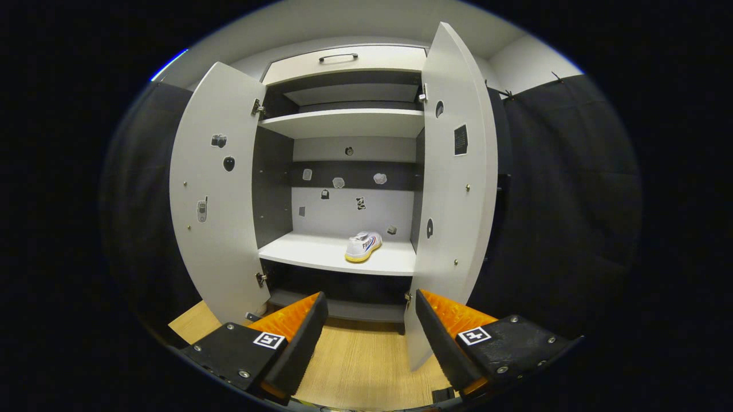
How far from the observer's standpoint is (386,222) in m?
0.733

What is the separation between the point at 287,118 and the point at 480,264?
580 mm

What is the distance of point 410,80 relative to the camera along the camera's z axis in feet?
1.369

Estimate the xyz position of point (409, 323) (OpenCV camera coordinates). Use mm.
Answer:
(129, 398, 457)

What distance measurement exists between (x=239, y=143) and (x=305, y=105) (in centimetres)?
41.9

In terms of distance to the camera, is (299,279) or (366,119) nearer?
(366,119)

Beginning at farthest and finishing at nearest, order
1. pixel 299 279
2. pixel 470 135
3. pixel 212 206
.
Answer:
pixel 299 279 > pixel 212 206 > pixel 470 135

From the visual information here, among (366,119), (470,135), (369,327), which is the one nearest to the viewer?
(470,135)

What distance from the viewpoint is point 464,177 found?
195 millimetres

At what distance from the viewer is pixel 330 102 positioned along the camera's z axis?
633 mm

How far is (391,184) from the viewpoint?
69.9 cm

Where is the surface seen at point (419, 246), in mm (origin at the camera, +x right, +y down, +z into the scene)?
(129, 103, 433)

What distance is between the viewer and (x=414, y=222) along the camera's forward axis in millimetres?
648

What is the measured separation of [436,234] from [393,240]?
1.388ft

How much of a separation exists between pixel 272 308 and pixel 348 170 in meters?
0.694

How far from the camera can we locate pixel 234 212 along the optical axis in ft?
1.289

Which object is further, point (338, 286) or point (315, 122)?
point (338, 286)

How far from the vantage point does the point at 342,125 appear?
51.1cm

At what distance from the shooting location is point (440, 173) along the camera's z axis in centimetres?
28.7

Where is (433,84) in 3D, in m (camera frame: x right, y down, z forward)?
(0.135, -0.293, 0.272)

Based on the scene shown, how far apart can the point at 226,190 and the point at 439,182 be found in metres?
0.482

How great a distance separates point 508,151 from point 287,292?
4.181 feet
